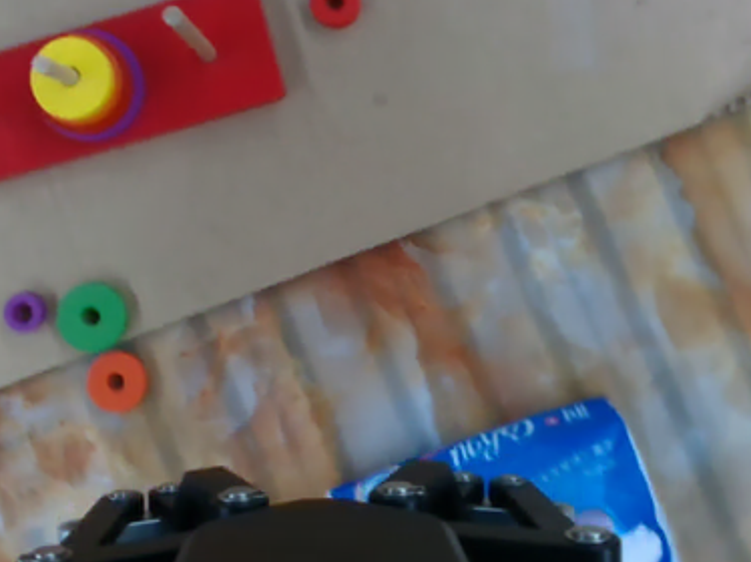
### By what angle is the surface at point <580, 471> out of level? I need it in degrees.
9

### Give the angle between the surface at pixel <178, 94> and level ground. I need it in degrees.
2

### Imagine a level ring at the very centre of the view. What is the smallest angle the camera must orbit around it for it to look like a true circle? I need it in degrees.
3

